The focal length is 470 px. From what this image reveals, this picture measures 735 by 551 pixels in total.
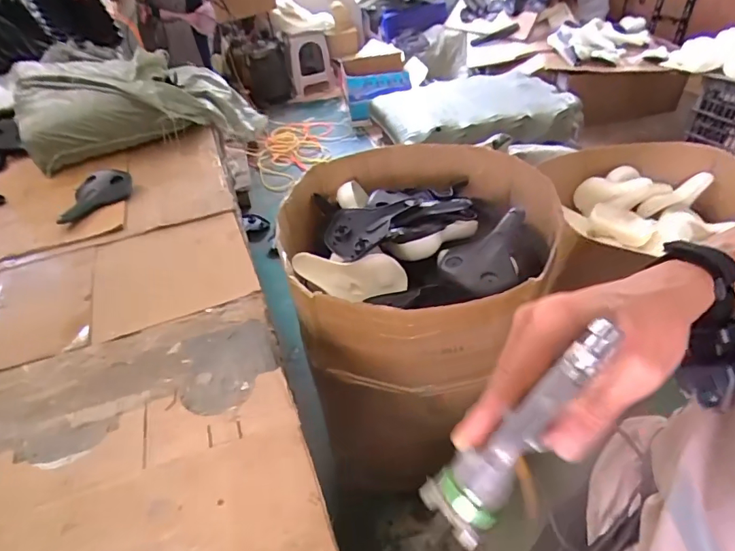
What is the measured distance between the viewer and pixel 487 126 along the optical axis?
253.9 centimetres

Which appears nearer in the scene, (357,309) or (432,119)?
(357,309)

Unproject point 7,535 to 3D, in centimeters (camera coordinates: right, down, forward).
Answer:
(-49.5, 35.7, 62.9)

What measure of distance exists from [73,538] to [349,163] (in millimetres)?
1035

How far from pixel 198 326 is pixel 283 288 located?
114.2cm

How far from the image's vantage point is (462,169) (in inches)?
55.08

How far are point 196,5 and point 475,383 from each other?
234.6 cm

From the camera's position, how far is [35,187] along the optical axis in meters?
1.513

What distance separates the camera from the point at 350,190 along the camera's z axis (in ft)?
4.450

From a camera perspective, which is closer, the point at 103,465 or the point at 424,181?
the point at 103,465

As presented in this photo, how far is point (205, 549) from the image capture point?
60.6cm

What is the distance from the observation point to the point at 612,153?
1.789 m

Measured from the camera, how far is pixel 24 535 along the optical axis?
0.629 m

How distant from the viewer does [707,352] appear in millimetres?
292

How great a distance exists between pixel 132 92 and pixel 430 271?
120.2 cm

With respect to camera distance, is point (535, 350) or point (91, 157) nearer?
point (535, 350)

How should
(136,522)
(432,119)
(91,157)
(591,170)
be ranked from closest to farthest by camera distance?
(136,522)
(91,157)
(591,170)
(432,119)

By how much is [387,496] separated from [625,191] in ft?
4.519

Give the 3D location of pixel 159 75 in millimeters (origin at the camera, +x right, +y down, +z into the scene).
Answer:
(-788, -759, 1751)

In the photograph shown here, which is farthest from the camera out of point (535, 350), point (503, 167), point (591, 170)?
point (591, 170)

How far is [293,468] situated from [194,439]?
0.536ft

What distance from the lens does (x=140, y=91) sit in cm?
157.7

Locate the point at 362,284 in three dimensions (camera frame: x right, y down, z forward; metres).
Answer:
(-0.013, 0.020, 1.092)
